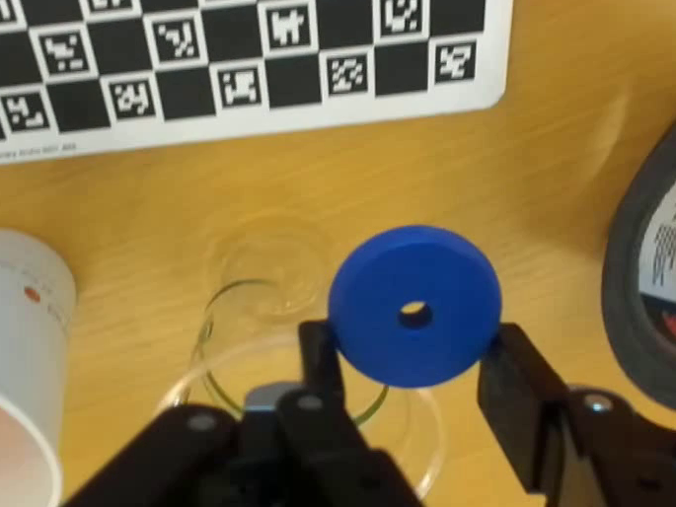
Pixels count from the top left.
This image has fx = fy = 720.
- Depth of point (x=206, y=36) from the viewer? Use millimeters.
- 255 millimeters
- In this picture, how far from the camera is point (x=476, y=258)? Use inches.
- 6.2 inches
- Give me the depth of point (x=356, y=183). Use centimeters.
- 30.3 centimeters
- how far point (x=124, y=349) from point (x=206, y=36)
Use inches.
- 6.0 inches
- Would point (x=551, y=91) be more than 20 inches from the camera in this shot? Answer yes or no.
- no
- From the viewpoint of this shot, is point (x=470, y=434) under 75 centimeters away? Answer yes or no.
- yes
